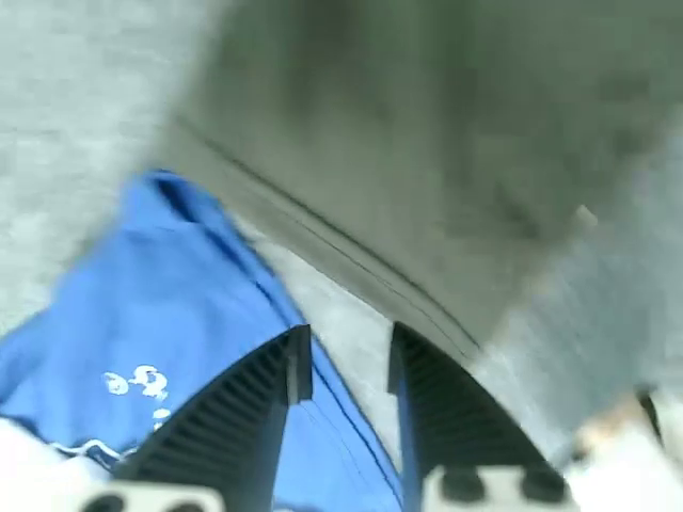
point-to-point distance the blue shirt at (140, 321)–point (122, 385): 0.043 m
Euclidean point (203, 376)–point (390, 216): 0.116 m
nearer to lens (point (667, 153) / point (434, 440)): point (434, 440)
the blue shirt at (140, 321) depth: 0.218 m
